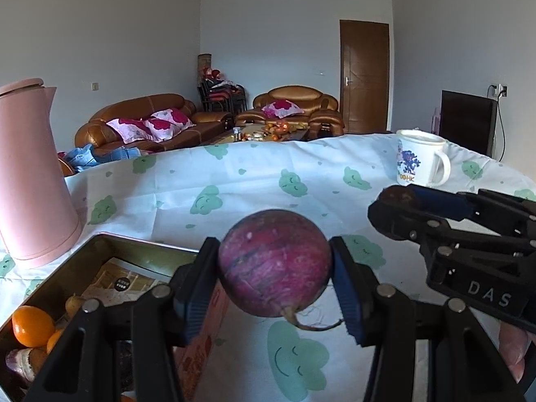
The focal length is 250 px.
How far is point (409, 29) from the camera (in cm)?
273.8
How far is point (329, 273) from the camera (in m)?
0.100
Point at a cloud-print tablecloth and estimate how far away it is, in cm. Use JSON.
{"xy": [240, 186], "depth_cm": 41.0}
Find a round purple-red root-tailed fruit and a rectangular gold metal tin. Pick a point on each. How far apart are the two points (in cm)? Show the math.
Round purple-red root-tailed fruit: at (274, 262), depth ≈ 9.1 cm
Rectangular gold metal tin: at (89, 247), depth ≈ 19.8 cm
Difference across the image ≈ 19.3 cm
Depth difference = 19.8 - 9.1 = 10.7 cm
Total distance = √(difference across the image² + depth difference²) = √(19.3² + 10.7²) = 22.1 cm
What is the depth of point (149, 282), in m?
0.213
